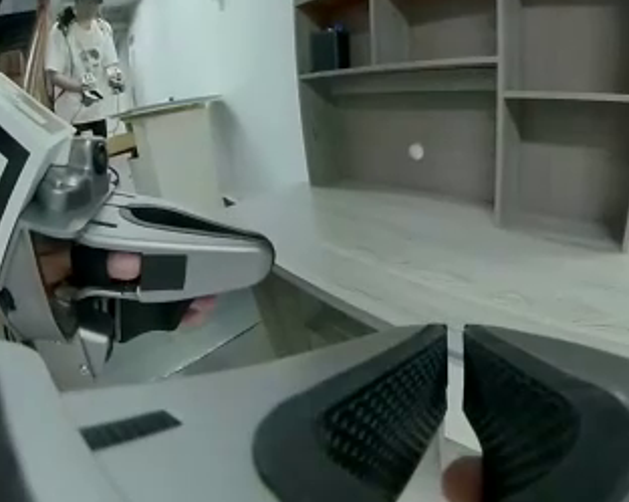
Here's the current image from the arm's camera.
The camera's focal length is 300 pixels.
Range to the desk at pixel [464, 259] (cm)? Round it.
47 cm
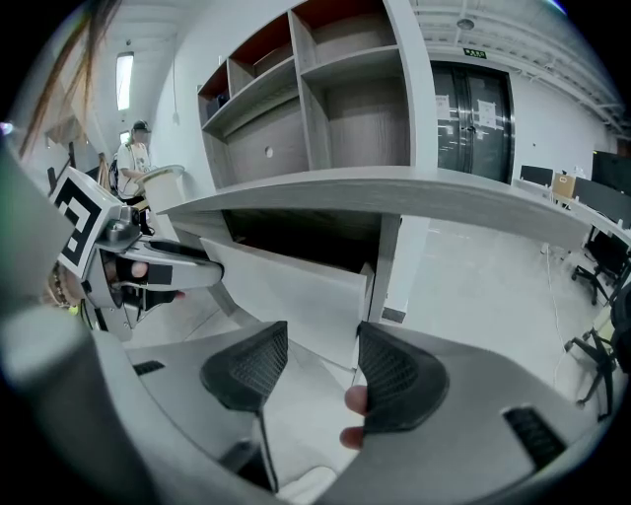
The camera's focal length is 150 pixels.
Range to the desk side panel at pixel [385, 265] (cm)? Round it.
10 cm
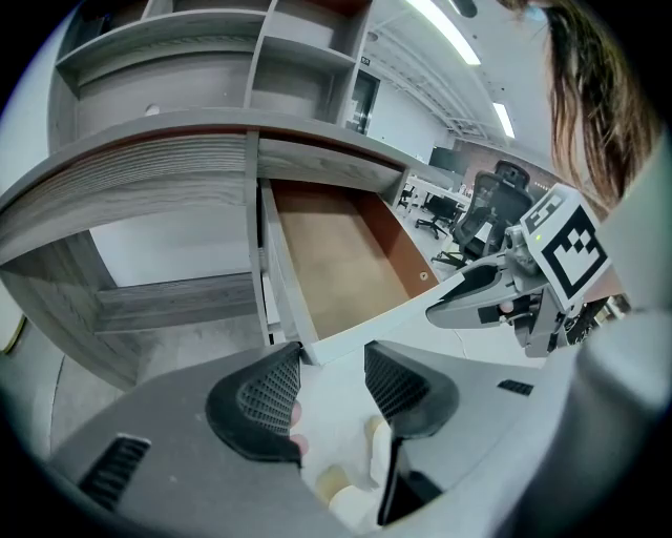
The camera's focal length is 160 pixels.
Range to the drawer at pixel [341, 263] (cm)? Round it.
21 cm
